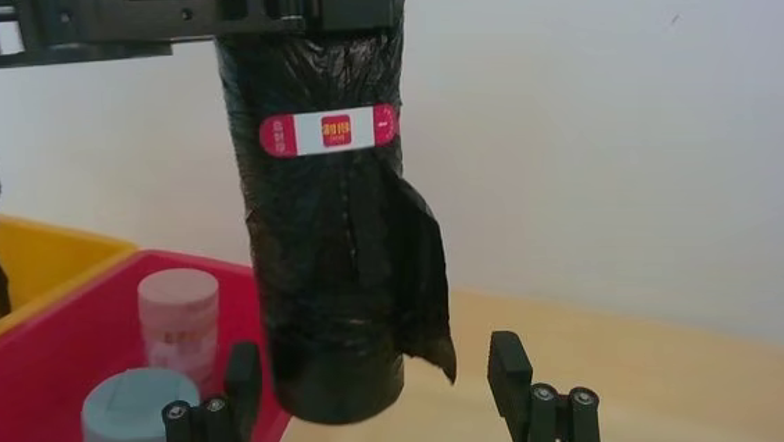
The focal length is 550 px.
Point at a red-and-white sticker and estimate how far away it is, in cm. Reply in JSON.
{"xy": [300, 135], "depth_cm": 13.1}
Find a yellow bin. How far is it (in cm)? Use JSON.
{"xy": [47, 260], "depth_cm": 44.9}
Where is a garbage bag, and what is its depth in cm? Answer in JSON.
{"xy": [348, 264], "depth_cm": 14.5}
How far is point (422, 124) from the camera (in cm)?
44.5
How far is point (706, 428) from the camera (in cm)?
39.1
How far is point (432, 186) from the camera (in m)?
0.460
